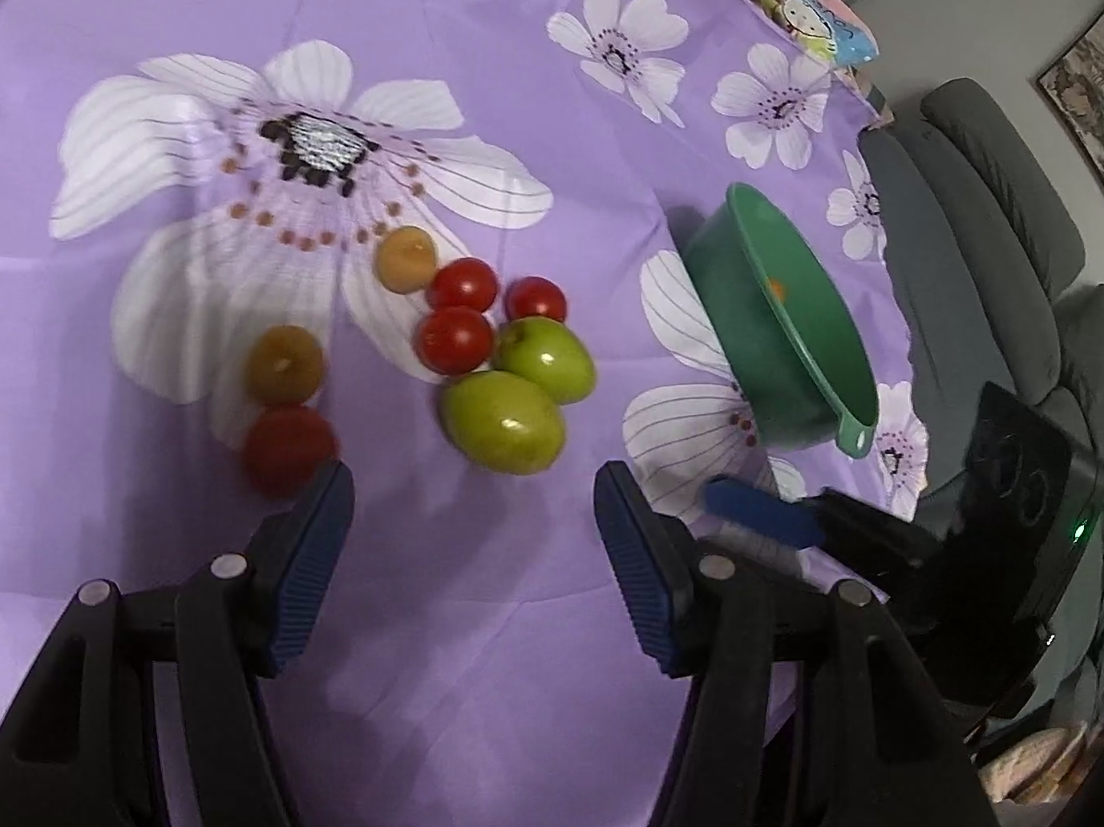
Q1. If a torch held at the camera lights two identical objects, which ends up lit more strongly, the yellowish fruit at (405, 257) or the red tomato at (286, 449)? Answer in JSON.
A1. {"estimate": "the red tomato"}

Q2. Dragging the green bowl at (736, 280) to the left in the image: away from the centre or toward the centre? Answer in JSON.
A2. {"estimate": "toward the centre"}

